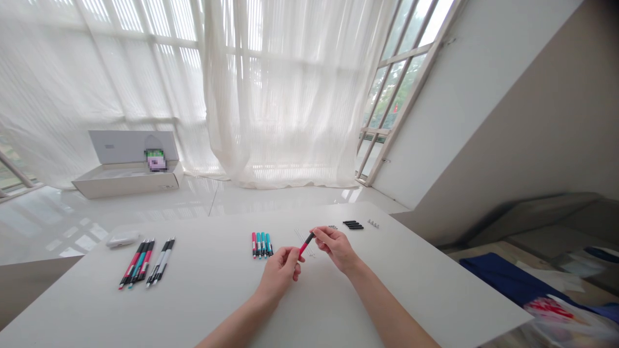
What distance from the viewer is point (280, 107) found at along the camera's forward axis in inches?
31.91

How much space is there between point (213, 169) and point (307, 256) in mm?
877

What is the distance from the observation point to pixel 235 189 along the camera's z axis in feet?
3.53

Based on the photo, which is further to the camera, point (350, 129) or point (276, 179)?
point (350, 129)

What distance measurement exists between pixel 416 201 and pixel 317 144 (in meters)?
0.64

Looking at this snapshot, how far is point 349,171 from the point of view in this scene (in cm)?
106.6

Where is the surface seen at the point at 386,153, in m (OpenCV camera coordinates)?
(0.408, -0.146, 0.901)

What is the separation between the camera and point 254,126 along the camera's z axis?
82.5cm

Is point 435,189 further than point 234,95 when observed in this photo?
Yes

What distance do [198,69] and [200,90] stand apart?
10.8 centimetres

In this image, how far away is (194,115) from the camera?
0.72 m

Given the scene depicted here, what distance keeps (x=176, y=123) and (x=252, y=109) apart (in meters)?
0.43

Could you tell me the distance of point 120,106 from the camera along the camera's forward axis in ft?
1.88

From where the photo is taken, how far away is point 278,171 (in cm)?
96.1

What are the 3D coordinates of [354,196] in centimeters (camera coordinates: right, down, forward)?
(31.8, 22.2, 118.8)

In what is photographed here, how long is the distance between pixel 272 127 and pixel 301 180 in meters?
0.46

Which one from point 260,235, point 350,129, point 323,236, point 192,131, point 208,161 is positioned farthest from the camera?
point 350,129

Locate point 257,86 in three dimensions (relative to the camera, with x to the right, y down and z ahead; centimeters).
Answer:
(-25.9, -58.5, 72.7)

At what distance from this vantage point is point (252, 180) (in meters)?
0.82

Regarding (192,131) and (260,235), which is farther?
(192,131)

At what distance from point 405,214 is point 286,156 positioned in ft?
2.47

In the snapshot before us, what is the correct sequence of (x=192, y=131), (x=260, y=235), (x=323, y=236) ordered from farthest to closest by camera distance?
(x=192, y=131) → (x=260, y=235) → (x=323, y=236)

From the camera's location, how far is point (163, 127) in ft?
2.34
